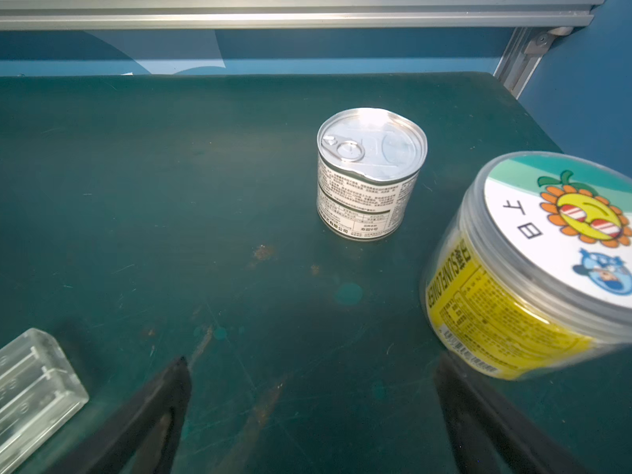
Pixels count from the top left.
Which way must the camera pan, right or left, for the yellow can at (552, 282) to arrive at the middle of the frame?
right
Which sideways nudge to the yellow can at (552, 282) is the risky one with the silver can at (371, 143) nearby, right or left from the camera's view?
left
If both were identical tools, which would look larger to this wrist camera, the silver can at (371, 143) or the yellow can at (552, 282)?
the yellow can
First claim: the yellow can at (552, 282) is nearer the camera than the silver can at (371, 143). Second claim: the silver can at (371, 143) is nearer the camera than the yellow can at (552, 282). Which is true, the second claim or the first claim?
the first claim
